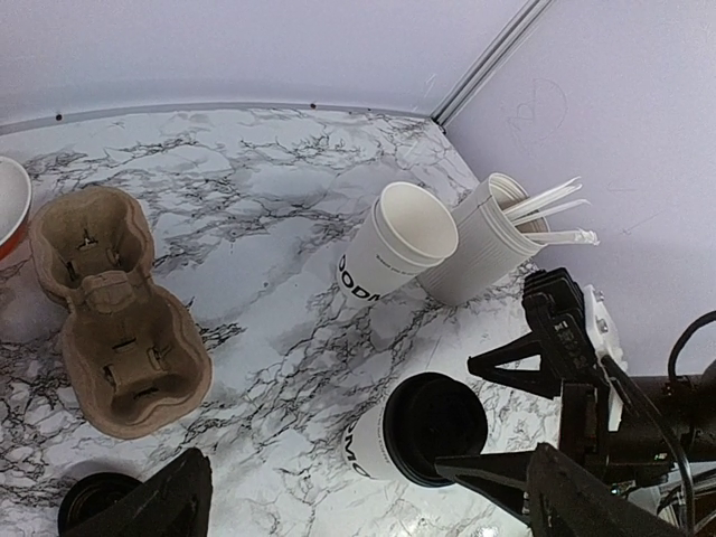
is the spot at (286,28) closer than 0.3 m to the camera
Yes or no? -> no
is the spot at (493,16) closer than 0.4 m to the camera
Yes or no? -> no
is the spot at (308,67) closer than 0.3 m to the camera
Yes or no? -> no
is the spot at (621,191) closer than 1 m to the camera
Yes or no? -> yes
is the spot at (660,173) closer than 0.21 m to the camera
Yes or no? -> no
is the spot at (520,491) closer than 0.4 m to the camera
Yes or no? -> yes
